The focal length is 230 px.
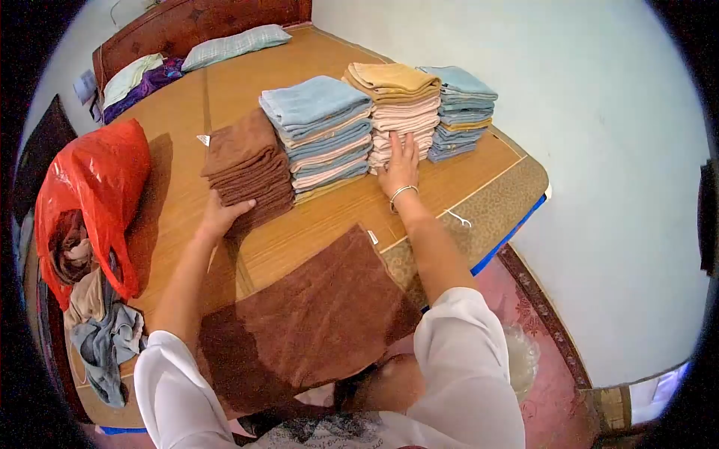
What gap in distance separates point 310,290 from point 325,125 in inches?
11.01

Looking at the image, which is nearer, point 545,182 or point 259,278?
point 259,278

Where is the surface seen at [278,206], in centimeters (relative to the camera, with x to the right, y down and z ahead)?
(-16.7, -2.1, 42.1)

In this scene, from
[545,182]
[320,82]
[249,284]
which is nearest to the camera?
[249,284]

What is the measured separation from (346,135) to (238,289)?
339 millimetres

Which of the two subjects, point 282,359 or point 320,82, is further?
point 320,82

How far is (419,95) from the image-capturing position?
0.404 m

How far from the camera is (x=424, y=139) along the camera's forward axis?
0.505 meters

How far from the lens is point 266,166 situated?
13.37 inches

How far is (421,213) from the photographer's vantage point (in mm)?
366

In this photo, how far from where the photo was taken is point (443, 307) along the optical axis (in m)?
0.262

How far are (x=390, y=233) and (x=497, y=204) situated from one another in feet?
0.955

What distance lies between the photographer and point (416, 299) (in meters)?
0.387

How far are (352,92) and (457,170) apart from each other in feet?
1.075

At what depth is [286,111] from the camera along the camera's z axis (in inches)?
13.79

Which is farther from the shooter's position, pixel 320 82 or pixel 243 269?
pixel 320 82

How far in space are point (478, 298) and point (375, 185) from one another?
31.4 cm

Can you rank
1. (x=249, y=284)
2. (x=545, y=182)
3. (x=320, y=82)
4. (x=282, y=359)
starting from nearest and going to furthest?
(x=282, y=359) < (x=249, y=284) < (x=320, y=82) < (x=545, y=182)

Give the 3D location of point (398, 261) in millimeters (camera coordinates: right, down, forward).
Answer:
(60, 81, 415)

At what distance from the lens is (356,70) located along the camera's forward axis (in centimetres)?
41.1

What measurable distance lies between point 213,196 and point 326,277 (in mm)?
248

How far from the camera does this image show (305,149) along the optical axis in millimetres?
375

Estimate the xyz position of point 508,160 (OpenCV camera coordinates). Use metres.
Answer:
(0.437, -0.175, 0.590)
